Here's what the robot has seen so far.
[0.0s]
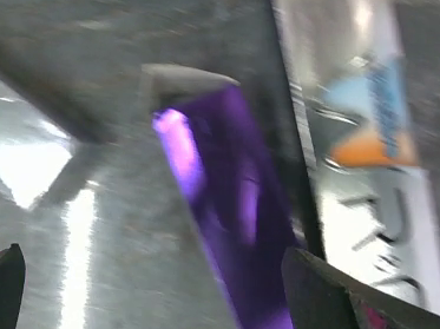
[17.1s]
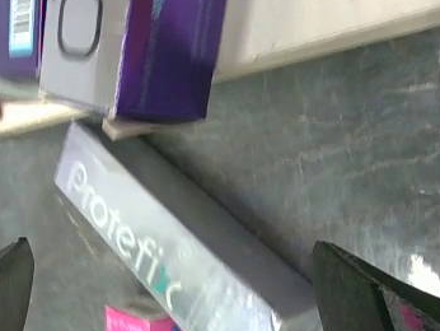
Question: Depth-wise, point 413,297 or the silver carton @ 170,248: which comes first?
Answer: point 413,297

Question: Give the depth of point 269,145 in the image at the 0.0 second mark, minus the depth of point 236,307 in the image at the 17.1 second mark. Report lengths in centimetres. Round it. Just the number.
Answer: 4

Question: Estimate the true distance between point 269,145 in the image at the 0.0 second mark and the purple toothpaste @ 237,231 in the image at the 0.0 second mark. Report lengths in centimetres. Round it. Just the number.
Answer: 6

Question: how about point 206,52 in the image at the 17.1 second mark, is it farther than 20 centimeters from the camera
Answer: No

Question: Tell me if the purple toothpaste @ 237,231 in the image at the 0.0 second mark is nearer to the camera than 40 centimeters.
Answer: Yes

